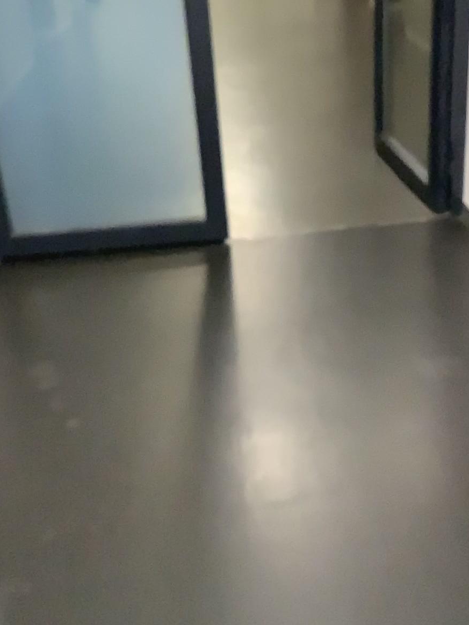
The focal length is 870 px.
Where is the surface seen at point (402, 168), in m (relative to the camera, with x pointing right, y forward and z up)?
(0.78, 4.01, 0.67)

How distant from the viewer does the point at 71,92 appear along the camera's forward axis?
10.5ft

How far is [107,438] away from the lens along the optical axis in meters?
2.34

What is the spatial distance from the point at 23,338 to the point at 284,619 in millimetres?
1442

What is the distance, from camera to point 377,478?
2101 mm

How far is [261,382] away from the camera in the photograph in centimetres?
251

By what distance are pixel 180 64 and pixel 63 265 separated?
881 mm

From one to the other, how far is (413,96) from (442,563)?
260 centimetres

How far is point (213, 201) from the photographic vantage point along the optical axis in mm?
3332

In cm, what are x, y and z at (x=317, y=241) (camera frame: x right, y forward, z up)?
(32, 335, 28)

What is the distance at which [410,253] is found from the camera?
10.4ft

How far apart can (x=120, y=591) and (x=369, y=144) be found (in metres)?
3.00

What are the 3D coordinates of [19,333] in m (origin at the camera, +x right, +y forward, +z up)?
(-0.70, 2.88, -0.07)

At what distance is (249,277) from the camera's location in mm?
3116

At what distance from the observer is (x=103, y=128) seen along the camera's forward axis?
3278 mm

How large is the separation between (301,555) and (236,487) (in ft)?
0.90

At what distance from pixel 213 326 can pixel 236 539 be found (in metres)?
0.97

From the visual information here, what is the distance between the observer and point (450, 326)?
2.69m
